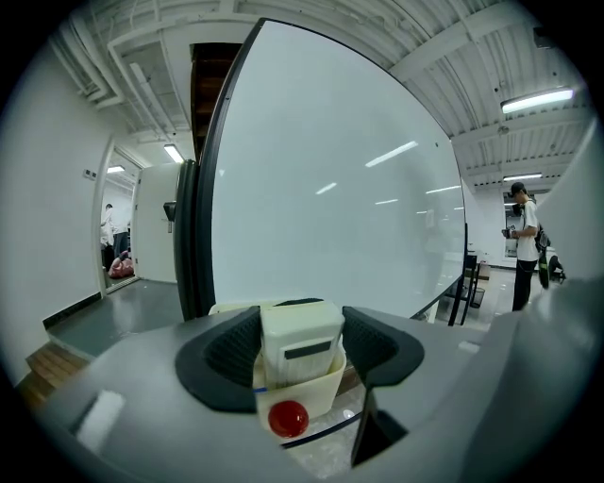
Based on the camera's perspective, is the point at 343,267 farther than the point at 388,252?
No

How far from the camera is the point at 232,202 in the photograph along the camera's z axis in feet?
0.510

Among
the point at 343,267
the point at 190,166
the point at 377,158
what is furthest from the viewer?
the point at 377,158

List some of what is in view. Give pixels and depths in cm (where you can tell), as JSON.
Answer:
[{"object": "cream holder", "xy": [321, 395]}, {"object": "eraser", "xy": [300, 343], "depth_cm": 7.5}]

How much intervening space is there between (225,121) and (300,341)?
252 mm

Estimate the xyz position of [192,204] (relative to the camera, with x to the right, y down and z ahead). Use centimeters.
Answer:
(-12.4, -4.0, 13.5)

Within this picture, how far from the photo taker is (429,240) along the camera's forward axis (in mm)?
330

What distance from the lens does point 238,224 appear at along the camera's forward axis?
6.26 inches

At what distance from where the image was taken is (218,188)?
0.149m

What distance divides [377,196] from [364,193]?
3.2 cm

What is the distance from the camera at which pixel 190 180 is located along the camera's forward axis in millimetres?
130

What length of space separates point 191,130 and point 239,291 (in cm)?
276.0

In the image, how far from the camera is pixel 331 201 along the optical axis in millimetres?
203

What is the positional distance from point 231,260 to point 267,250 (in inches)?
1.76

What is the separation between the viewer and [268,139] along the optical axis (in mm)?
167

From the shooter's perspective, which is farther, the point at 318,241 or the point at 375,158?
the point at 375,158

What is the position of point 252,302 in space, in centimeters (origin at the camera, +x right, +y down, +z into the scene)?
(-6.2, 7.9, 16.5)

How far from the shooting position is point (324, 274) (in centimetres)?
20.2
